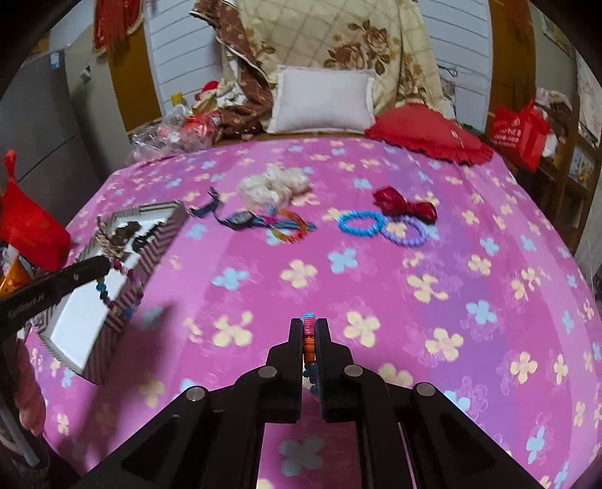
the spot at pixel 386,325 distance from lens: 22.0 centimeters
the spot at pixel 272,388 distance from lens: 7.5 centimeters
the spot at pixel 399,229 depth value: 31.6 centimeters
